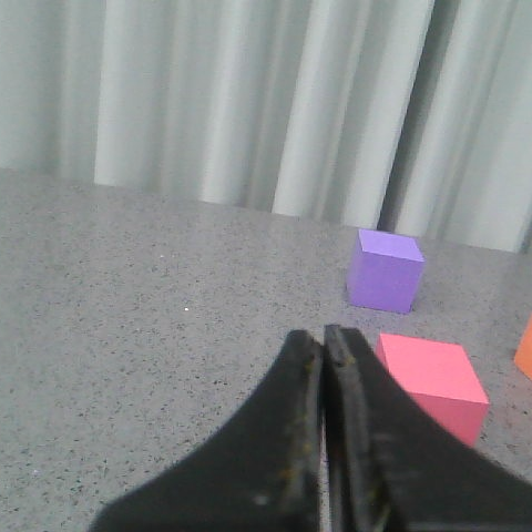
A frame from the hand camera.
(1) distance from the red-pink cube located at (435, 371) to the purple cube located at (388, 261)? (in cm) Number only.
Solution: 18.1
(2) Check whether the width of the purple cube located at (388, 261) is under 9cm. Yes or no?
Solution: yes
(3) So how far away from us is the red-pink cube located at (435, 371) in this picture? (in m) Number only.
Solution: 0.345
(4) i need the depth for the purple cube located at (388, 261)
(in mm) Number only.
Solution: 514
